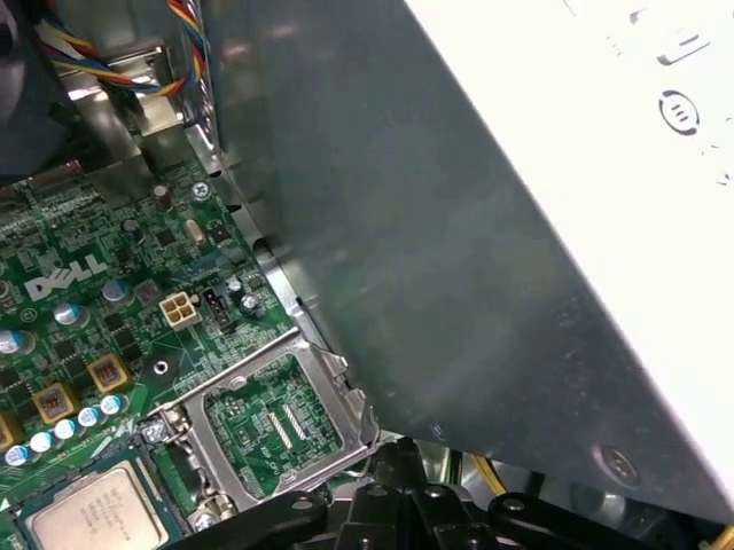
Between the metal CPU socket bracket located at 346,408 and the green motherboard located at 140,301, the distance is 8.8 cm.
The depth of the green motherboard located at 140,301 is 16.8 cm.
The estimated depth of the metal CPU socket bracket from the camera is 17.7 cm.
